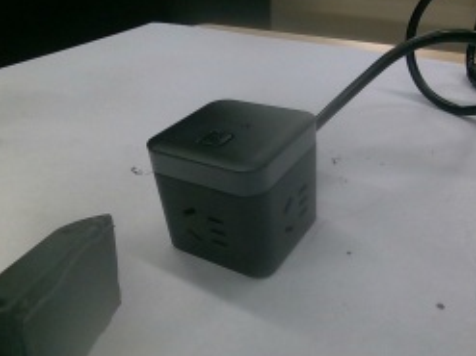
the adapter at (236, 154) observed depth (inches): 6.5
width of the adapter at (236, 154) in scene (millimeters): 73
